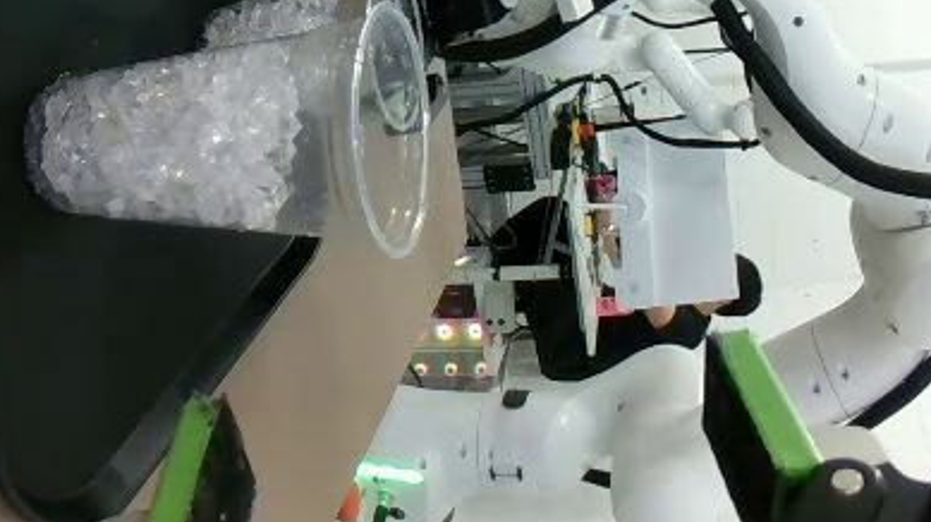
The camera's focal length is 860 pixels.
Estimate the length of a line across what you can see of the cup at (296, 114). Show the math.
Real span ≈ 15.6 cm
Edges: (57, 81), (427, 133)
Span in pixels = √((427 − 57)² + (133 − 81)²) = 374 px
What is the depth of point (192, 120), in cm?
29.5
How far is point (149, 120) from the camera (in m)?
0.300
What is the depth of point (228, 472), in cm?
13.1
